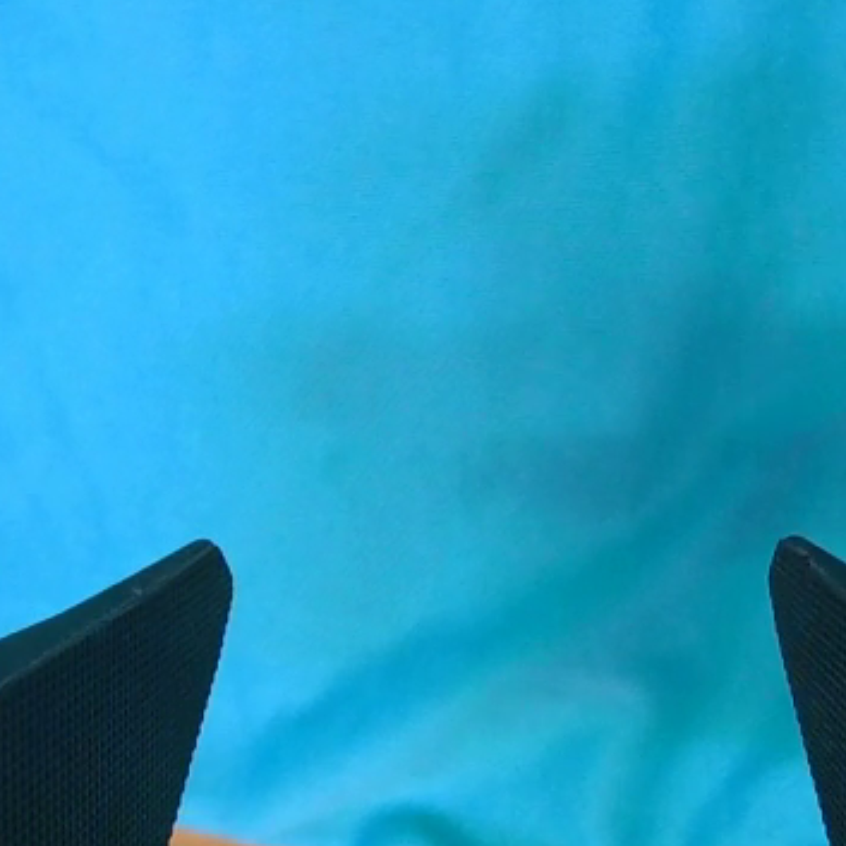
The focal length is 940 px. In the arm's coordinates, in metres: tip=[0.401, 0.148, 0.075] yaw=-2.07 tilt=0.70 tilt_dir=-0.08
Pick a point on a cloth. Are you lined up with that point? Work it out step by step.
Cloth: at (485, 240)
Going straight down, the gripper lands at: (590, 465)
Error right in the image ≈ -0.023 m
Error up in the image ≈ 0.048 m
Image right, in the arm's axes = (cos(yaw), sin(yaw)) = (cos(-2.07), sin(-2.07)) = (-0.479, -0.878)
Image up, in the arm's axes = (-sin(yaw), cos(yaw)) = (0.878, -0.479)
Move = error right × image right + error up × image up = -0.023 × (-0.479, -0.878) + 0.048 × (0.878, -0.479) = (0.053, -0.003) m
Goal = tip + move = (0.401, 0.148) + (0.053, -0.003) = (0.454, 0.145) m
Length of the move = √(0.053² + (-0.003)²) = 0.053 m
Lined up (within 0.02 m)? 0.053 ≥ 0.02, so no
